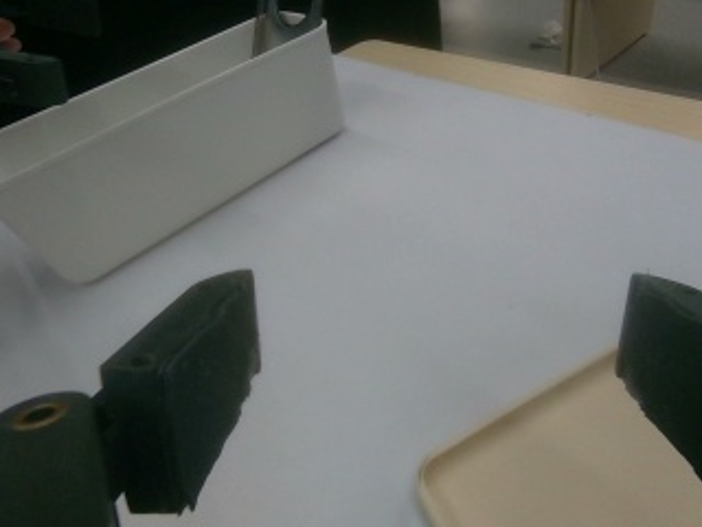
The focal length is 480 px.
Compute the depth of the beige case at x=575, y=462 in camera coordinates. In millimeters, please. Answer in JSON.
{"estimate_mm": 192}
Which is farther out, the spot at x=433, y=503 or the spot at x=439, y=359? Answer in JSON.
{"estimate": "spot at x=439, y=359"}
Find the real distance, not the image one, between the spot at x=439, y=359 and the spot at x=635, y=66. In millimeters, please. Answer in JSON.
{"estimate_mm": 2005}
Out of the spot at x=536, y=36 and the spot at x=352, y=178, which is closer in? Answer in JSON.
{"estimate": "spot at x=352, y=178"}
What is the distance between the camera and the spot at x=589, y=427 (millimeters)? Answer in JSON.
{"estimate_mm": 201}
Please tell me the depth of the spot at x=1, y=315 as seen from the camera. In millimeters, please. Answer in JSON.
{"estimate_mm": 366}
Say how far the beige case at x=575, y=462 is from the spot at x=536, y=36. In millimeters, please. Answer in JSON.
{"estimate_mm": 2389}
